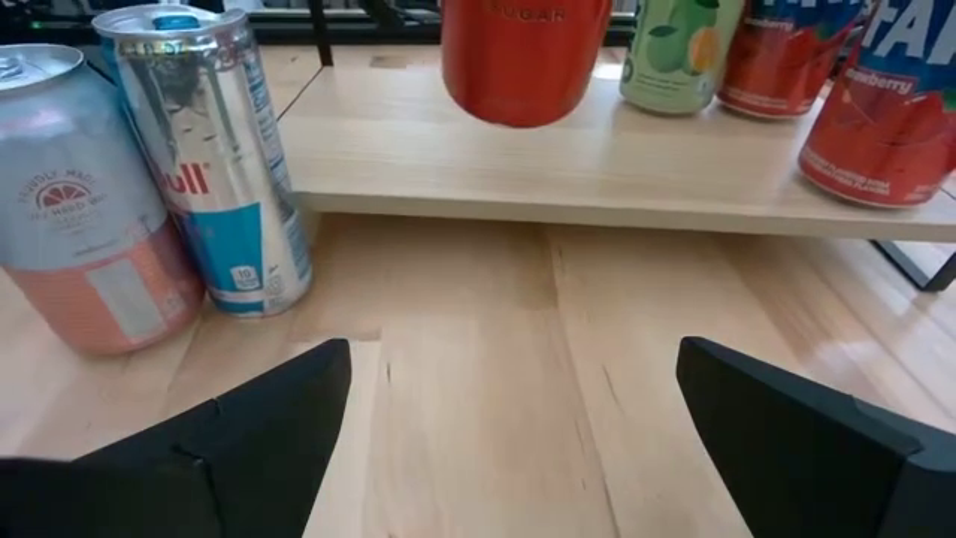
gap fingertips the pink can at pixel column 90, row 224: 177 mm.
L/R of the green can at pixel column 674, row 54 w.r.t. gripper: Right.
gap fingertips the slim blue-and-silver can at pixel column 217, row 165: 152 mm.
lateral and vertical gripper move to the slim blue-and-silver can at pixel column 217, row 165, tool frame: Left by 113 mm, up by 28 mm.
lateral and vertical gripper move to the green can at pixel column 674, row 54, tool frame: Right by 118 mm, up by 78 mm.
